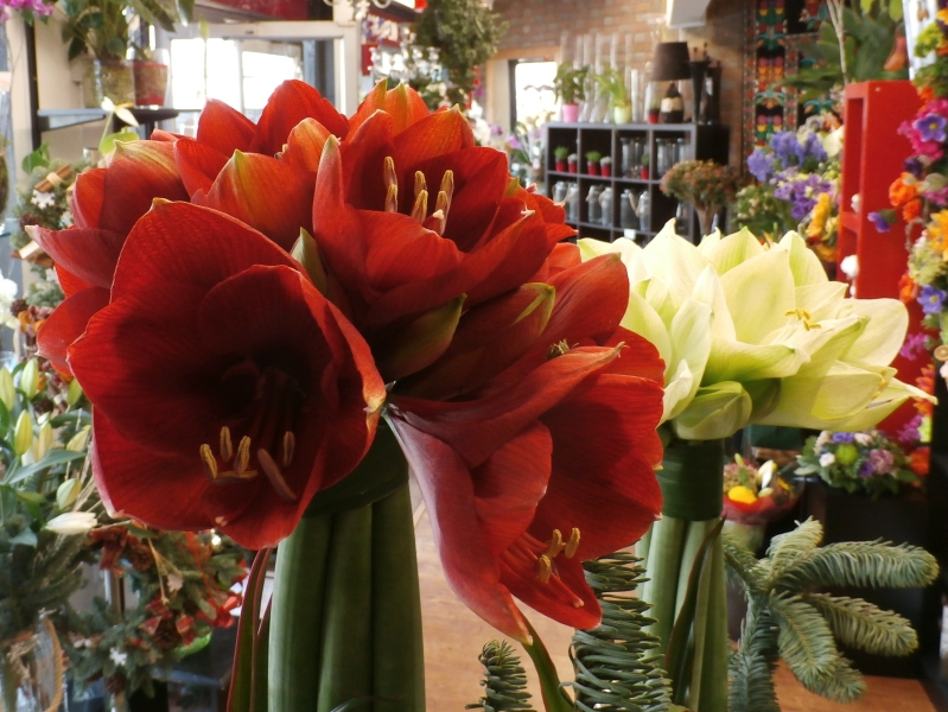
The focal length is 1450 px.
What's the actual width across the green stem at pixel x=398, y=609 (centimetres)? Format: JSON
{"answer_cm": 2.6}
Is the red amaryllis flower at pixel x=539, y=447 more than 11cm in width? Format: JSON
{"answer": true}
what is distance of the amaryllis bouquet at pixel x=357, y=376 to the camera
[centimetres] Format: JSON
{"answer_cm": 71.5}
